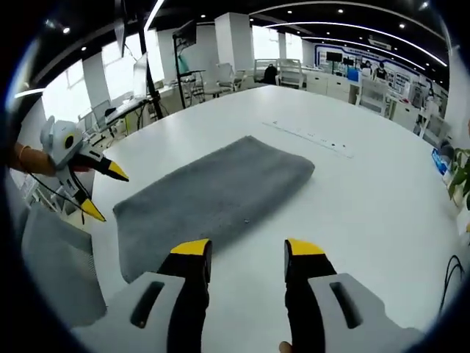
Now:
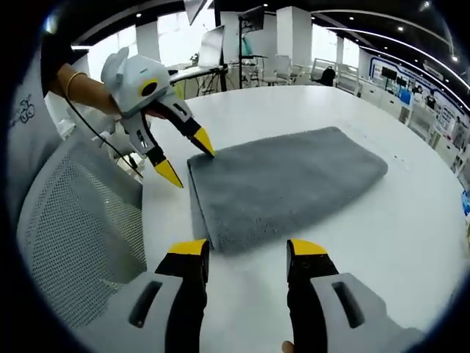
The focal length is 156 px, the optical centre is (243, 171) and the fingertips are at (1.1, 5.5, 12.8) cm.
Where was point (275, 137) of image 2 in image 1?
[189, 165]
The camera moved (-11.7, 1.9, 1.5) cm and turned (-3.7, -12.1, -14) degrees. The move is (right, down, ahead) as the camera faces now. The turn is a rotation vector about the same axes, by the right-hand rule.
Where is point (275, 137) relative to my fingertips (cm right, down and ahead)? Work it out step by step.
In image 1: (189, 165)
Lens distortion: too large to triangulate
Depth ≈ 30.0 cm
Right of the camera ≈ 6.5 cm
Down from the camera ≈ -6.6 cm
From the fingertips = (right, down, depth) - fingertips = (6.5, -6.6, 30.0) - (1.1, 5.5, 12.8) = (5.4, -12.1, 17.2) cm
Would closing now pinch that exact spot? no
